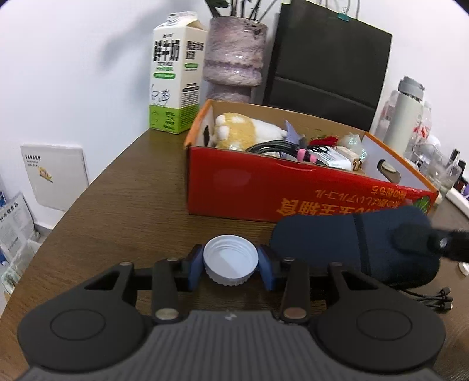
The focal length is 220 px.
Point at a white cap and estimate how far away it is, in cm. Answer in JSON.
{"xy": [231, 264], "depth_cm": 14.6}
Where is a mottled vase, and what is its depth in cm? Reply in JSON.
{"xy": [233, 59], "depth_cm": 36.5}
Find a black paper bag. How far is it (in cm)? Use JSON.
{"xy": [331, 59], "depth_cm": 36.3}
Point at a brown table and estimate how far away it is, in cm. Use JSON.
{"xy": [123, 211], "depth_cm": 20.1}
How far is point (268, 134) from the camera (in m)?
0.325
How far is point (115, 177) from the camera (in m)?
0.245
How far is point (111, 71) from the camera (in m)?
0.485
